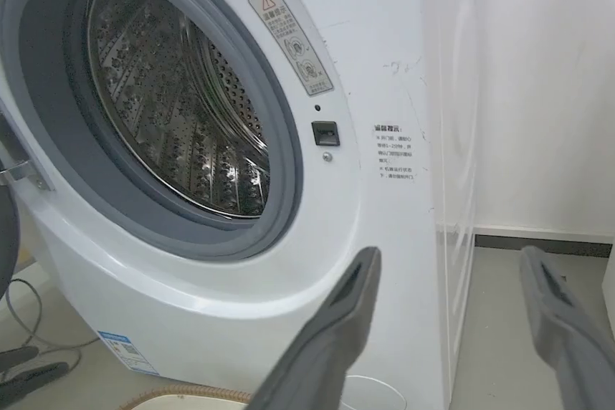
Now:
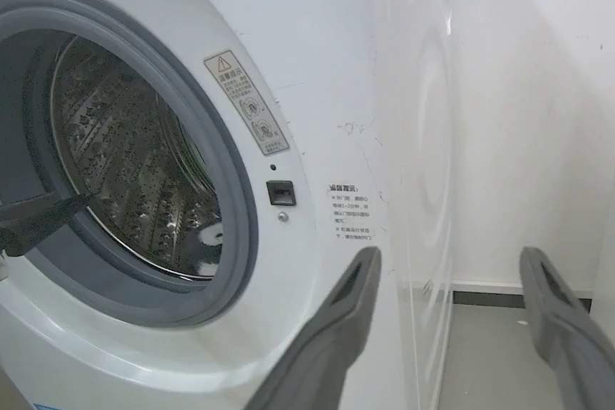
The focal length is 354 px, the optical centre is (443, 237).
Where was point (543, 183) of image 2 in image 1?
[571, 126]
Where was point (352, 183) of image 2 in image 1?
[396, 124]
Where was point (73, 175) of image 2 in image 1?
[114, 117]
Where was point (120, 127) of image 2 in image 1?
[153, 69]
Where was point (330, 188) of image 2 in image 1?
[375, 128]
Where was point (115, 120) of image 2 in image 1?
[144, 62]
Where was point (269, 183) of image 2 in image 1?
[314, 124]
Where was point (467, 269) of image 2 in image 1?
[489, 213]
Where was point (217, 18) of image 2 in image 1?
out of view
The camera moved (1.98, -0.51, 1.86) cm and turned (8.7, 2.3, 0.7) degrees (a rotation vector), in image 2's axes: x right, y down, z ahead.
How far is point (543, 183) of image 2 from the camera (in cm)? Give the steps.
Same point in image 1: (571, 126)
Lens distortion: small
With the camera's turn undone = (571, 126) rotated by (-8.7, -2.3, -0.7) degrees = (550, 182)
Parallax in x = 550 − 543 = 7 px, too small to triangulate
Depth by eye ≈ 76.6 cm
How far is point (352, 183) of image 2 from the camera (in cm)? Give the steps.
Same point in image 1: (396, 124)
Lens distortion: small
With the camera's turn undone = (396, 124) rotated by (-8.7, -2.3, -0.7) degrees = (382, 181)
Parallax in x = 382 − 352 = 30 px
Pixels from centre = 382 − 443 = -61 px
Depth = (focal length × move right − pixels from centre × move ahead) / parallax = (354 × 1.98 − (-61) × 1.86) / 30 = (700.92 − (-113.46)) / 30 = 814.38 / 30 = 27.1 cm
